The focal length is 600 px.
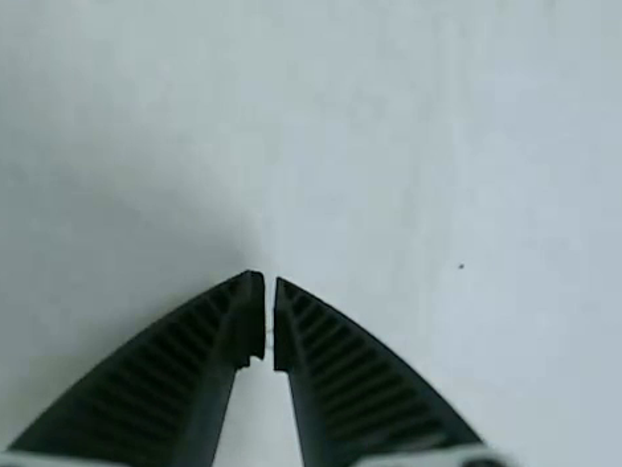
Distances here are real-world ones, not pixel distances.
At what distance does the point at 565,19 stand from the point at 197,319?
4.29 inches

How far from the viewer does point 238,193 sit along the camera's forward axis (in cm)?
12.9

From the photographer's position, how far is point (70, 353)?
12.5cm

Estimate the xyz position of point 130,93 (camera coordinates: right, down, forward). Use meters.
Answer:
(-0.038, -0.029, 0.123)

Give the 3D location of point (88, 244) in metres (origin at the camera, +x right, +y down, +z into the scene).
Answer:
(-0.047, 0.002, 0.124)

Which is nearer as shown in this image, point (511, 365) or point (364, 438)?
point (364, 438)

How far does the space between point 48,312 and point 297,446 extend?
2.42 inches

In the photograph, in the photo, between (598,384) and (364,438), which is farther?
(598,384)

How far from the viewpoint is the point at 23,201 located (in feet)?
0.397

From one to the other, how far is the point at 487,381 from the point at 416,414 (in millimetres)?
60

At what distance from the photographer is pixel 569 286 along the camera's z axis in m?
0.147

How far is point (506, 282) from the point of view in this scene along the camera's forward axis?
144mm

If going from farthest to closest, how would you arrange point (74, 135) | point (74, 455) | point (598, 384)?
point (598, 384) > point (74, 135) > point (74, 455)

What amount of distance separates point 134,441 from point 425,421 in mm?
42

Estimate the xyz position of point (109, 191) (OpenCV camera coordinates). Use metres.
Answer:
(-0.042, -0.009, 0.124)

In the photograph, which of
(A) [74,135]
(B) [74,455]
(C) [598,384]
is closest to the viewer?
(B) [74,455]

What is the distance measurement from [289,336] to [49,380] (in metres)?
0.053

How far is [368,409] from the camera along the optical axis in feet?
0.305

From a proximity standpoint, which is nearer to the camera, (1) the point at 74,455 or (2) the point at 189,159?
(1) the point at 74,455

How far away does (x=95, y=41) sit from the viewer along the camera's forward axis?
0.397 feet

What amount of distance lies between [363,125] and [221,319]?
2.12 inches

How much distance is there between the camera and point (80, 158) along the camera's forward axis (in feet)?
0.401

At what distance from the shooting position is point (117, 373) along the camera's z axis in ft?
0.321
